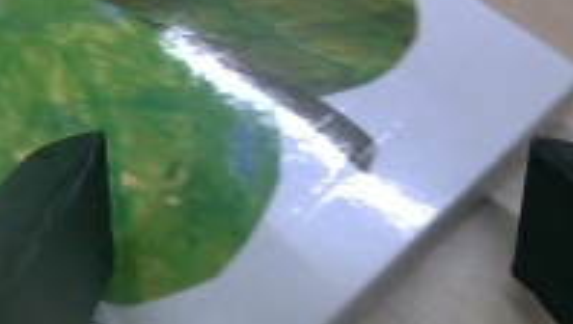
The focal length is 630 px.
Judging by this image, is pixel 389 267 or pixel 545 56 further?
pixel 545 56

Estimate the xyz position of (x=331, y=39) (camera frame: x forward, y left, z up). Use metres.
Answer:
(0.103, -0.007, 0.020)

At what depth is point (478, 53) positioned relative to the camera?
100mm

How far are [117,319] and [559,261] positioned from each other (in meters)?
0.061

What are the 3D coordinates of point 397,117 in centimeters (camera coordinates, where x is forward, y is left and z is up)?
(9.7, -1.7, 0.7)

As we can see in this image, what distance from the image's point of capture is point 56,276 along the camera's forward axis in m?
0.072

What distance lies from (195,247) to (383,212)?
0.091 feet

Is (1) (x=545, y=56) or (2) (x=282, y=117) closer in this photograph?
(2) (x=282, y=117)

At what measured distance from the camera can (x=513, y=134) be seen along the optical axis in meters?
0.095

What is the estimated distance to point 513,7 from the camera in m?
0.132

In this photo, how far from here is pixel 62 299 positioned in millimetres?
74

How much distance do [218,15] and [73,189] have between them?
4.6 centimetres

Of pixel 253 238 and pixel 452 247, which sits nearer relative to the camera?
pixel 253 238

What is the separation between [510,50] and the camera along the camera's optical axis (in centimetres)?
10.1

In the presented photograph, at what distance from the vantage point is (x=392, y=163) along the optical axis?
3.69 inches

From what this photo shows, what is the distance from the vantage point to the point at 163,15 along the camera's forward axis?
0.111m

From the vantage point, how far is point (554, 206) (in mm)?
83

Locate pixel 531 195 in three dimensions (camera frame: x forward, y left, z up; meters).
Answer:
(0.087, -0.033, -0.004)

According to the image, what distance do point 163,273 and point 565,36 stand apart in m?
0.093

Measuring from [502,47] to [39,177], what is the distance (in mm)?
72
